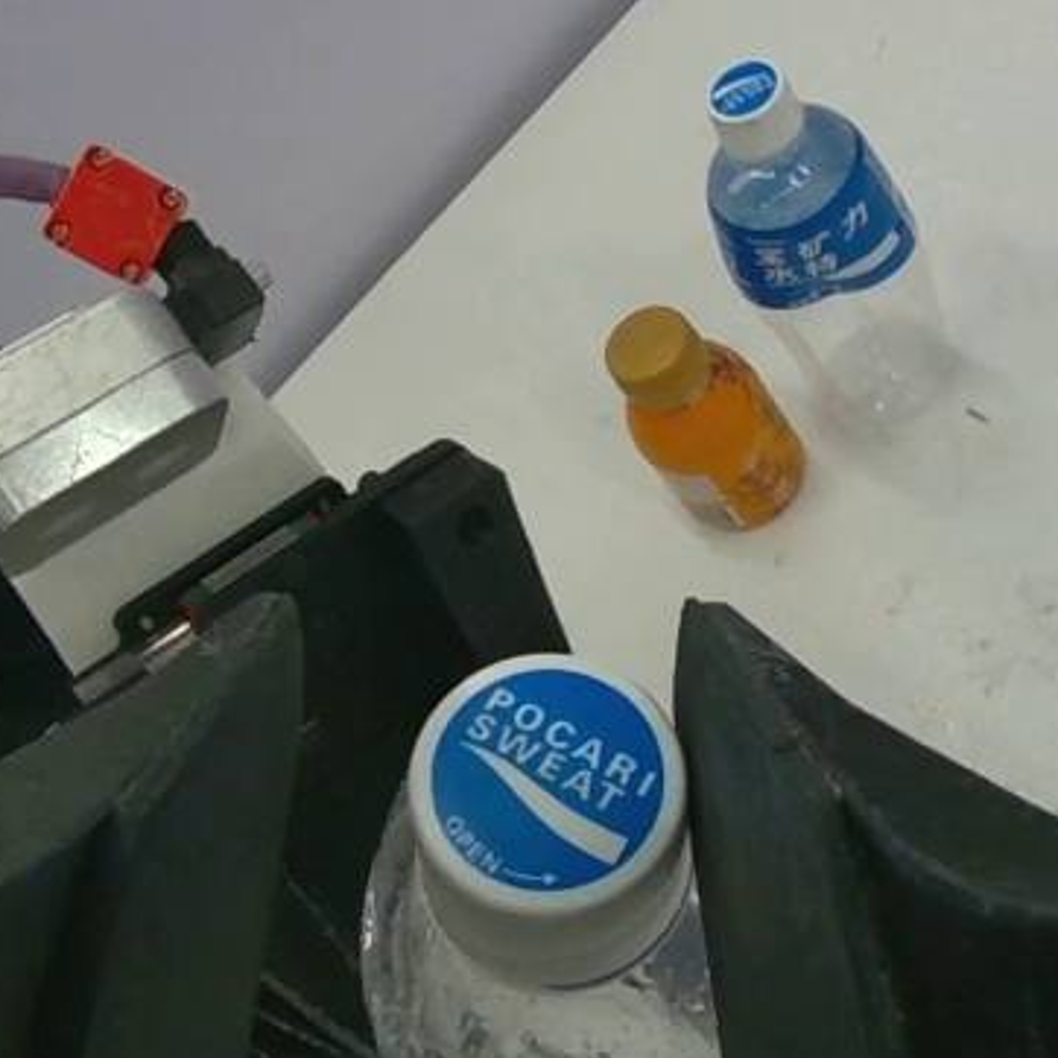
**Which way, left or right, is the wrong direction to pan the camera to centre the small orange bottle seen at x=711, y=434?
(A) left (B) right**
A

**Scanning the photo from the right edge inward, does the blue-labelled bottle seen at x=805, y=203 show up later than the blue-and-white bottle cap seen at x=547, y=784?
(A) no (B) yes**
A

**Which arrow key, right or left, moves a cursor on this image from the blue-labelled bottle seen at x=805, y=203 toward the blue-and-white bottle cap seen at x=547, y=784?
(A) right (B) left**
B

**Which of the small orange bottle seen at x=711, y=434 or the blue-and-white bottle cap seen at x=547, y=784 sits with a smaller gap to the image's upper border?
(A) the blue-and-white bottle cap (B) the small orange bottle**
B

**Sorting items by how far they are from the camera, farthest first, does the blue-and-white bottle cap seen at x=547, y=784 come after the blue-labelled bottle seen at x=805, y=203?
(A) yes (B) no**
A

